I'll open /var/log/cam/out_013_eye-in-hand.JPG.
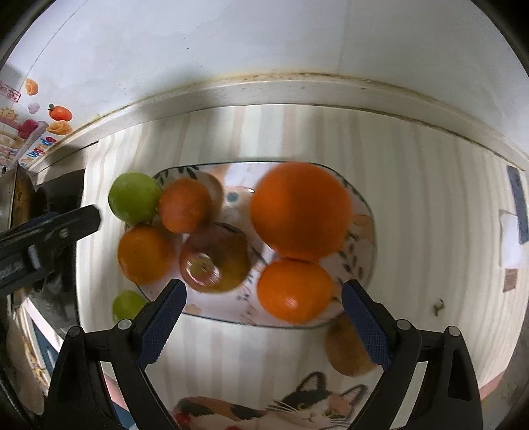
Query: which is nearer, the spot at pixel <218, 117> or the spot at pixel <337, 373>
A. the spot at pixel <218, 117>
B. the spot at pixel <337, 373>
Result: B.
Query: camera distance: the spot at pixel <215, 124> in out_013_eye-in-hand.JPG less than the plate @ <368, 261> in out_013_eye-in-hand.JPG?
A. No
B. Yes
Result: A.
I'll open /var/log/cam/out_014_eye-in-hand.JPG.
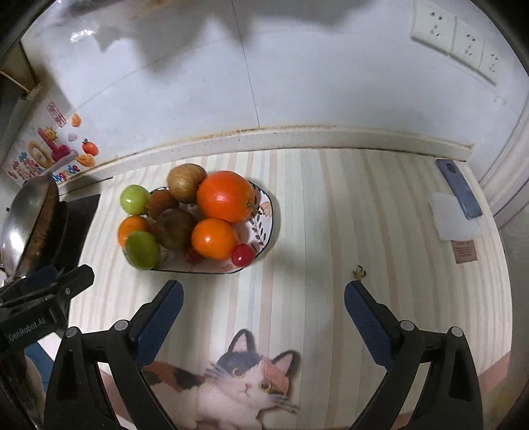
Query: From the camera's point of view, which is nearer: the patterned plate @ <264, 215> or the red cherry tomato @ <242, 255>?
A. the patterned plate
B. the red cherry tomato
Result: B.
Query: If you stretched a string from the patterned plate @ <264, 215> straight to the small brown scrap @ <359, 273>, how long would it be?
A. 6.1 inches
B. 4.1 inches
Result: A.
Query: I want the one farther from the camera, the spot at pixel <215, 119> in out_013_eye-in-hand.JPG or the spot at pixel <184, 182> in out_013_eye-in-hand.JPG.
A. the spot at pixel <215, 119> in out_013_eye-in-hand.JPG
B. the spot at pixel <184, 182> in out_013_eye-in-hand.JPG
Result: A.
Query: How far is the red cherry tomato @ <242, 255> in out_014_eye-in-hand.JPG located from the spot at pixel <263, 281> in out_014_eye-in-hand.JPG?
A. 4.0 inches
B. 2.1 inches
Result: B.
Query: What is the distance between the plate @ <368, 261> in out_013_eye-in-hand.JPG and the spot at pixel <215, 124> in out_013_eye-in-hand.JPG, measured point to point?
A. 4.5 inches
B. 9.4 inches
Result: B.
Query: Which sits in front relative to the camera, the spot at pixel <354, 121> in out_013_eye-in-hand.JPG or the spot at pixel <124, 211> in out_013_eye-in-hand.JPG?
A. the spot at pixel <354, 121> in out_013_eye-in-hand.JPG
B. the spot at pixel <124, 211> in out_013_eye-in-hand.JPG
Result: B.
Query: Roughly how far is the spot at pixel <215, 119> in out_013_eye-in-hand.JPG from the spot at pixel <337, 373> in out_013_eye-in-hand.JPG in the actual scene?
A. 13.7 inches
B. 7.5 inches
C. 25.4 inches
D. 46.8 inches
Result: A.
